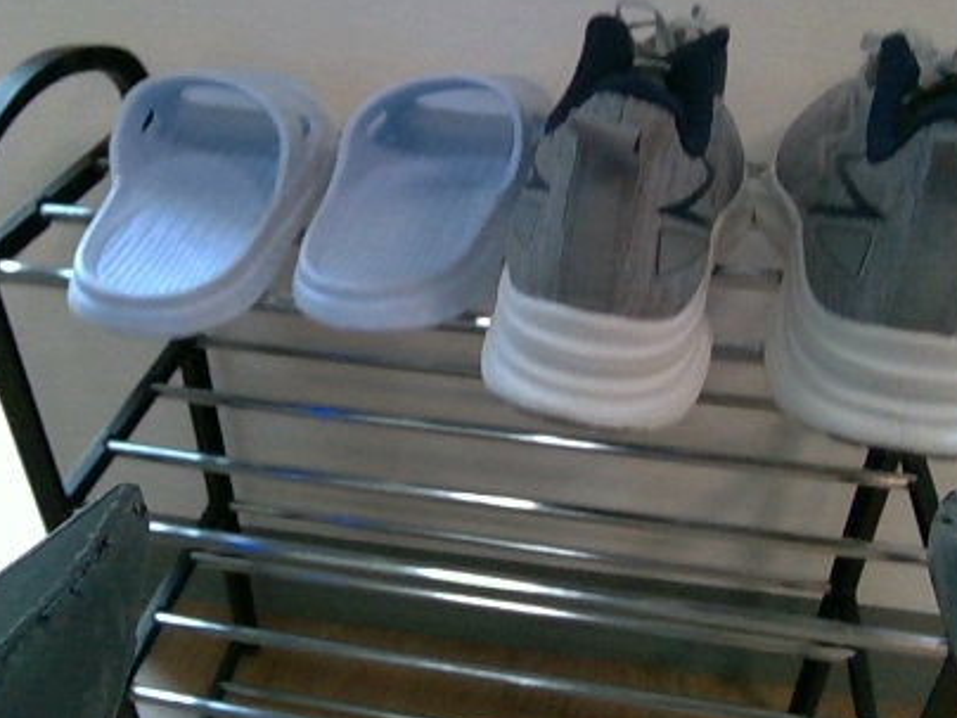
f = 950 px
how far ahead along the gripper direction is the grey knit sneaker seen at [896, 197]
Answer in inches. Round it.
About 8in along the axis.
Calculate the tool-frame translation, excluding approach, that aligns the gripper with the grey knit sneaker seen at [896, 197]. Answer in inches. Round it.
It's 5in right and 2in down in the gripper's frame.
